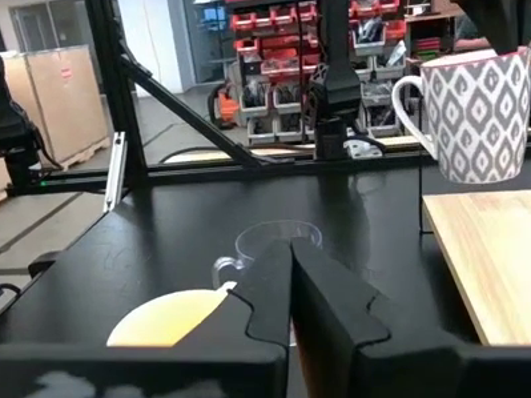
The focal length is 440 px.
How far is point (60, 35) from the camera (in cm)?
338.7
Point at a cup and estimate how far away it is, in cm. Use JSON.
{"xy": [473, 84], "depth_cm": 34.1}
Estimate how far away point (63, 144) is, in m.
2.865
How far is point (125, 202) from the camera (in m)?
0.657
